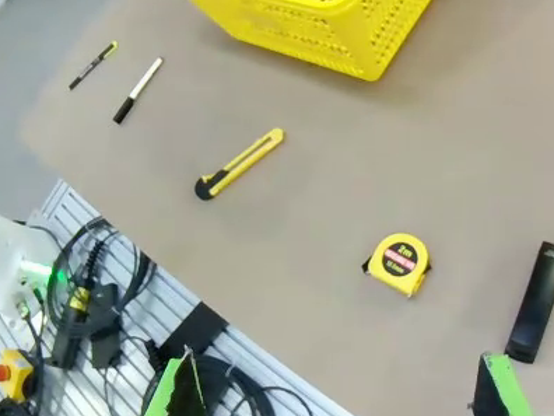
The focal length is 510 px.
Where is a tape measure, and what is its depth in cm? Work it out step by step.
Position in the image: (398, 262)
Edge pixels: (387, 283), (414, 237)
Apparent span = √((414 − 387)² + (283 − 237)²) = 53 px
Actual span ≈ 5.7 cm
Distance = focal length × actual span / apparent span = 510 × 5.7 / 53 = 54.8 cm
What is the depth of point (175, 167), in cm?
72.4
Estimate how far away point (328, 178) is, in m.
0.630
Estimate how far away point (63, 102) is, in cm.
90.1
